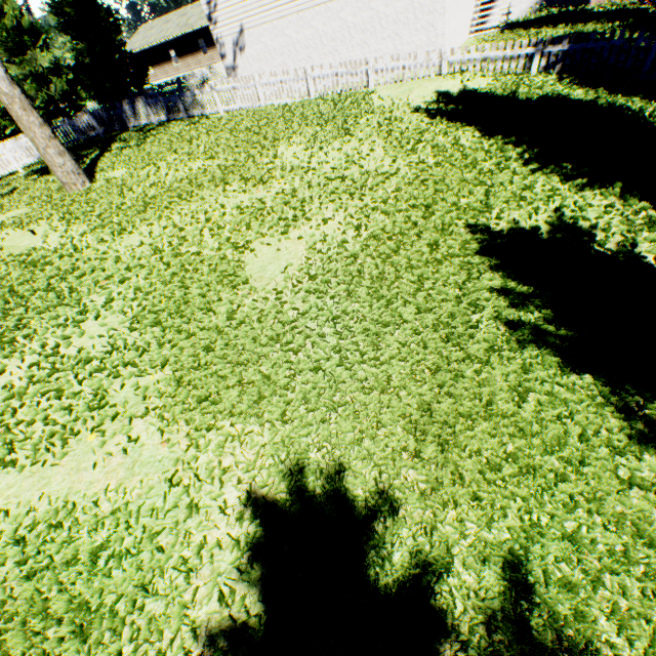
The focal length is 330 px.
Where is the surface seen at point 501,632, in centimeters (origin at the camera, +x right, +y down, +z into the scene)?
(115, 201, 217)

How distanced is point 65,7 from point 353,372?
29283 mm

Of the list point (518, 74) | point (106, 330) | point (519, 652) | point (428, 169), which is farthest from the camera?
point (518, 74)

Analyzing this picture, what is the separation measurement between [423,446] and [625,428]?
177 centimetres

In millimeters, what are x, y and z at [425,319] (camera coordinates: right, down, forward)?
(1180, -105, 3955)

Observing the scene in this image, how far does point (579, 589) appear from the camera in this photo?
226 cm

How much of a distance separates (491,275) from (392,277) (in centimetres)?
133

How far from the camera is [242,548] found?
8.61ft

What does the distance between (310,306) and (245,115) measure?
1344cm

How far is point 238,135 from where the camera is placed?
1138cm

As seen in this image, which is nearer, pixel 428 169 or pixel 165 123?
pixel 428 169

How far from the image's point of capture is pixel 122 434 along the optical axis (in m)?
3.46

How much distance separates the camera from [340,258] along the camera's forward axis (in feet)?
16.4

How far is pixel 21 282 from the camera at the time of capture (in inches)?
244

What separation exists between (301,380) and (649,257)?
484cm

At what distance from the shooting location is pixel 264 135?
10367mm

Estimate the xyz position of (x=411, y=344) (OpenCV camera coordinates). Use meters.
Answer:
(0.97, 0.20, 3.80)

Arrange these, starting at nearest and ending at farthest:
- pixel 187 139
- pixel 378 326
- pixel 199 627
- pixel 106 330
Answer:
pixel 199 627 < pixel 378 326 < pixel 106 330 < pixel 187 139

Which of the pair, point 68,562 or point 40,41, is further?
point 40,41

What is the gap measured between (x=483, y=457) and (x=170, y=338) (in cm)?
393

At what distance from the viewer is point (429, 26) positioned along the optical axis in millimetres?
11812

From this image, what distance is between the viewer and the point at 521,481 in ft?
8.91

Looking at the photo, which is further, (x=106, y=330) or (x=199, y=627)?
(x=106, y=330)
